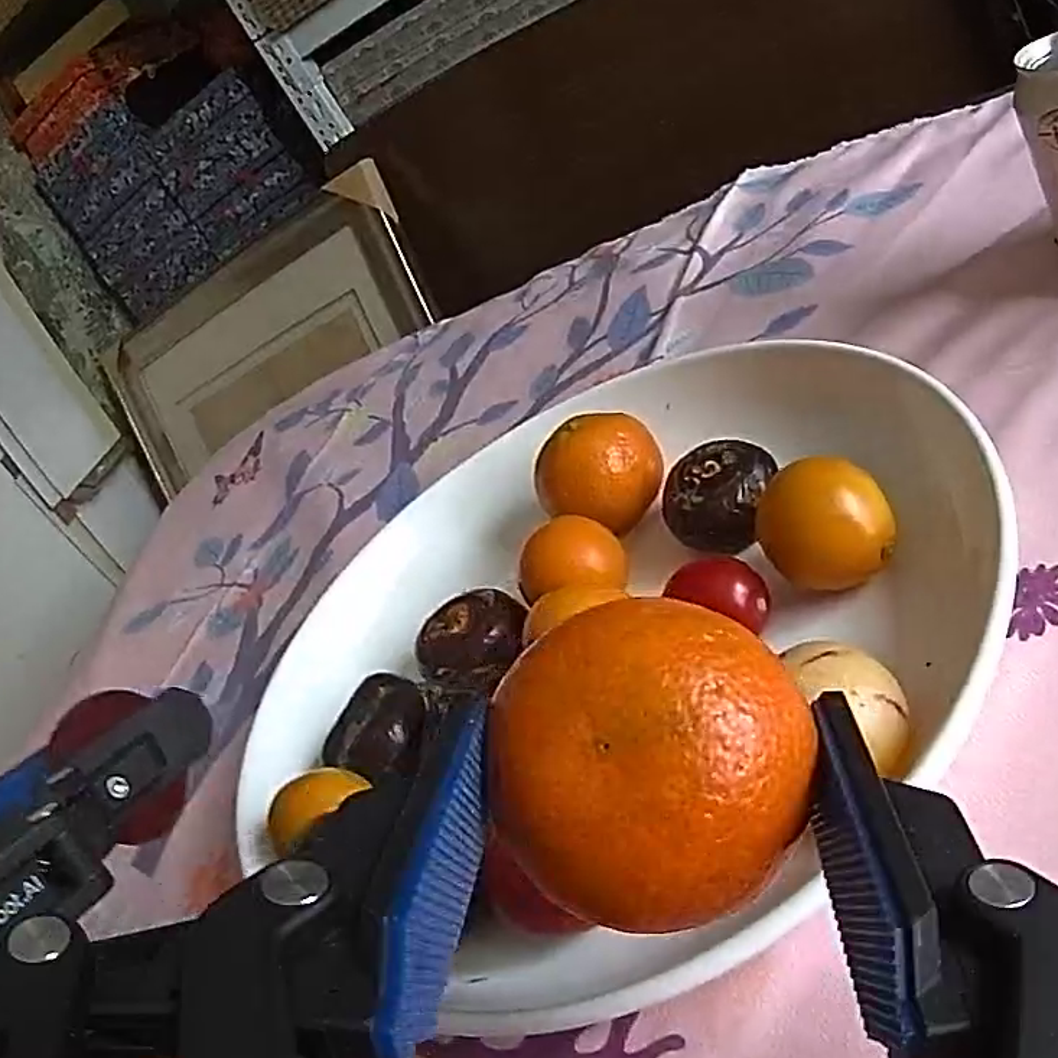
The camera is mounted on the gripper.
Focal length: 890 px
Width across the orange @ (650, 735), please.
about 40 millimeters
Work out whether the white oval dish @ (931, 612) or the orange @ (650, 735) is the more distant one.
the white oval dish
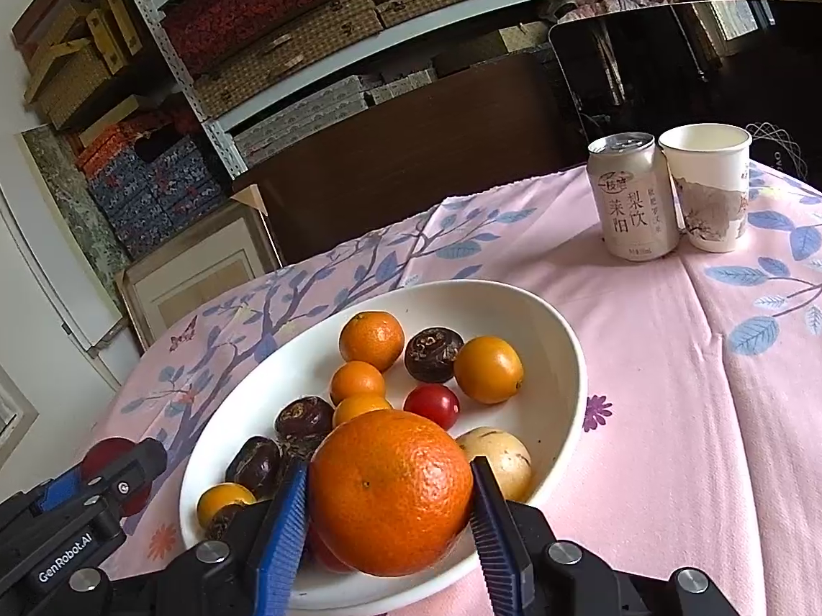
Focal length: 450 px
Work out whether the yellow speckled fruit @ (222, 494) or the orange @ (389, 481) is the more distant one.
the yellow speckled fruit
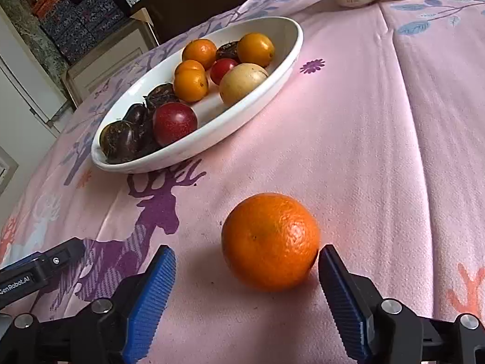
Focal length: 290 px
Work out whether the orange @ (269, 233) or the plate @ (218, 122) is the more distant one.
the plate
